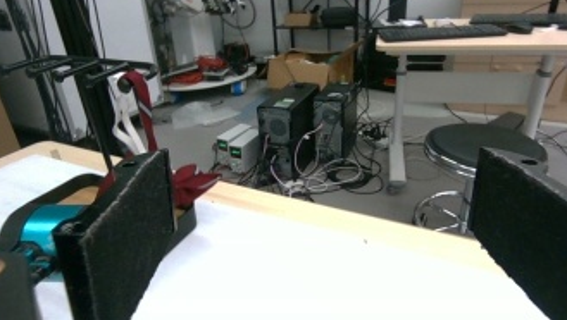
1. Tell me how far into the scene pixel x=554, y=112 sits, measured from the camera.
229 cm
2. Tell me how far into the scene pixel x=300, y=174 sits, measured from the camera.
179 cm
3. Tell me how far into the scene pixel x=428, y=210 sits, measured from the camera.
142 cm
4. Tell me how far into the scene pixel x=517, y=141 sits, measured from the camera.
106 cm
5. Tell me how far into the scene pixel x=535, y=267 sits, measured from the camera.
8 cm
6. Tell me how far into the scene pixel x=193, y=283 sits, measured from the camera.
36 cm
